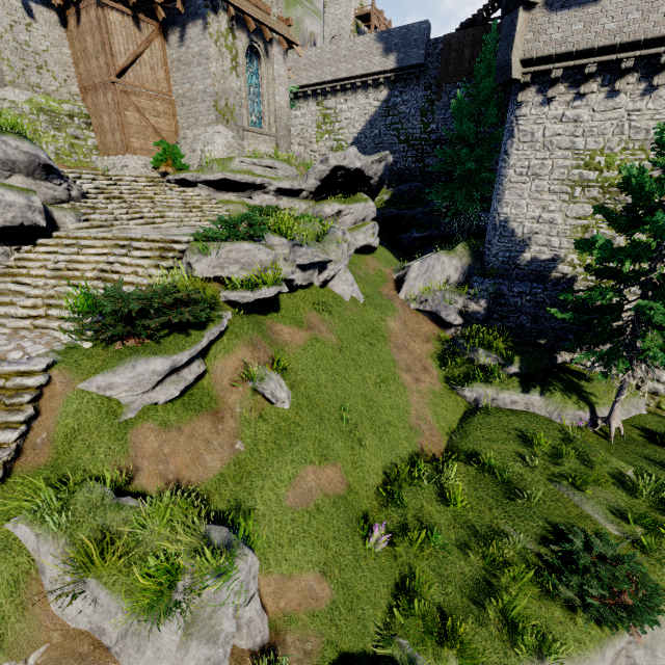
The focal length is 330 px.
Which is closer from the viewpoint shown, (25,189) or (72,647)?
(72,647)

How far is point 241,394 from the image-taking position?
8.38 metres

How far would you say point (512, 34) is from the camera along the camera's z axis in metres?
12.1

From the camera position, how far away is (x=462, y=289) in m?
15.5

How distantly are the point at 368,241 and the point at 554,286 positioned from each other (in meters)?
9.56

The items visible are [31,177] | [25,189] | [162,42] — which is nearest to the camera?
[25,189]

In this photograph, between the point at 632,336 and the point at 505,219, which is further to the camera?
the point at 505,219

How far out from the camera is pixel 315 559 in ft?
22.3

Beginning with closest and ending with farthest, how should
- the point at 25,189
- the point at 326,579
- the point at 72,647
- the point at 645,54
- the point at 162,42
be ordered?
the point at 72,647, the point at 326,579, the point at 25,189, the point at 645,54, the point at 162,42

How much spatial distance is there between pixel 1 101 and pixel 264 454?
18911 millimetres

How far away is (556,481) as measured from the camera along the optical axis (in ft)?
31.8

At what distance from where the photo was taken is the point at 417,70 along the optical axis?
25.2 m

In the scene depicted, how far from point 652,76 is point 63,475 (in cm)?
1942

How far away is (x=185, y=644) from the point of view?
4652mm

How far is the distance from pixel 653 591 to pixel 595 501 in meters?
2.24

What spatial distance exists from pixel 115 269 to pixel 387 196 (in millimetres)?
23563

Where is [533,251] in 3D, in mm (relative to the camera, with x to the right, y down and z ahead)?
(8678, -3476, 14352)

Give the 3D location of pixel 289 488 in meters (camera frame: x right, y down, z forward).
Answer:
(-0.97, 3.51, 7.45)

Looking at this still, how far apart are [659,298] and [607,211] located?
3.10m

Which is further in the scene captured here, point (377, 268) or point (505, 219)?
point (377, 268)

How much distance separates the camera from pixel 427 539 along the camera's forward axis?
827 cm

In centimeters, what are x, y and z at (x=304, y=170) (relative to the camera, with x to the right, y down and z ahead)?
(-222, -1303, 2681)

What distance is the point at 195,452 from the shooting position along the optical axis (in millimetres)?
7008
